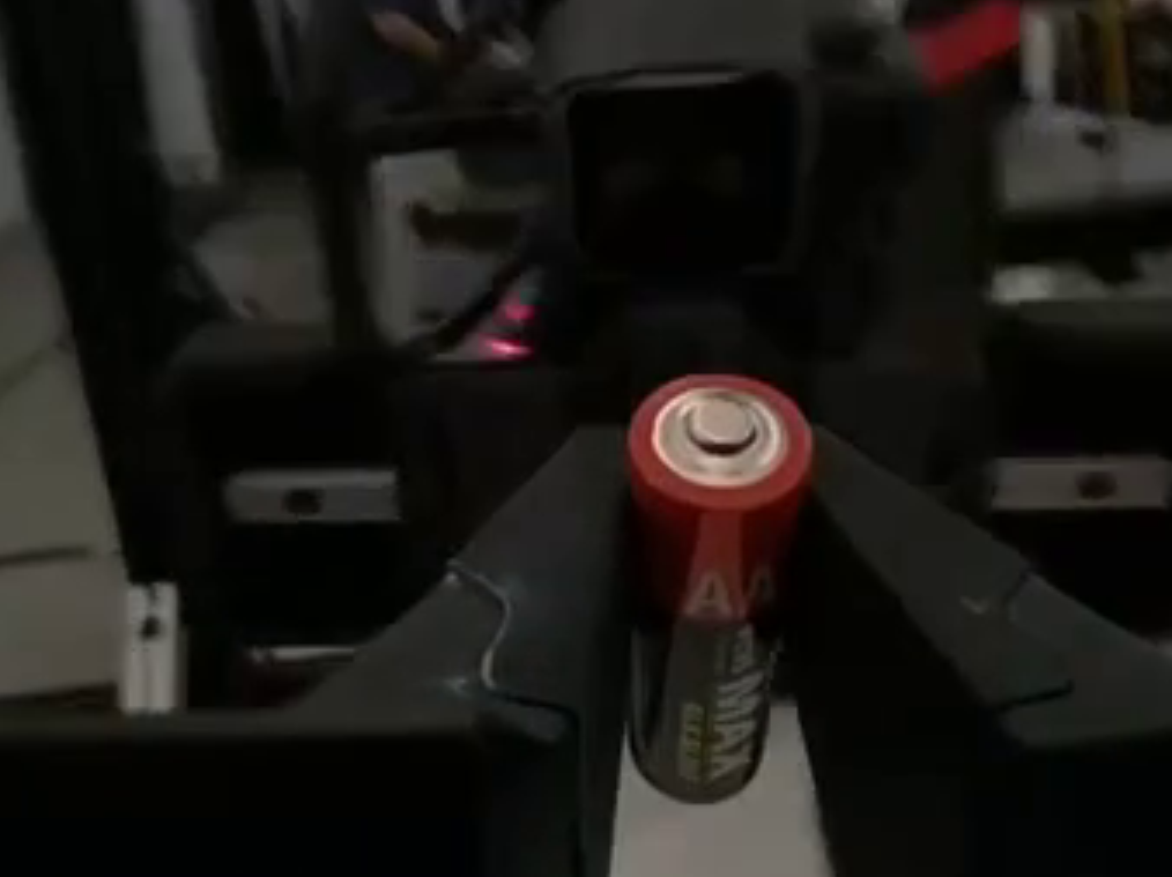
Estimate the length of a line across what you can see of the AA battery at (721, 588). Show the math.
Actual size ≈ 3.8 cm
Edge pixels: (721, 376), (721, 799)
Apparent size = 799 − 376 = 423 px
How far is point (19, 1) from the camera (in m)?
0.41
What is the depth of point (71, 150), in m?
0.43
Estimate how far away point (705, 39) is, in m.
0.19
